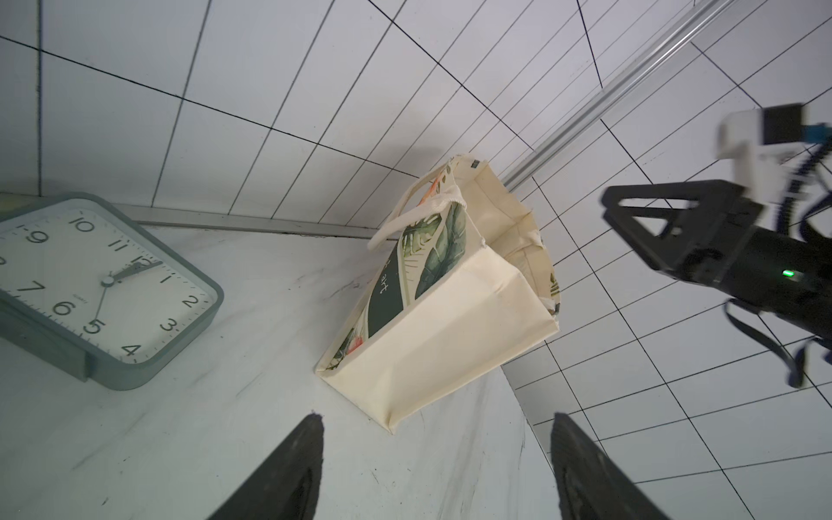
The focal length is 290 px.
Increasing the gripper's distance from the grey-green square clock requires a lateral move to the right.
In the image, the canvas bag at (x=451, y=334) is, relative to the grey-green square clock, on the right.
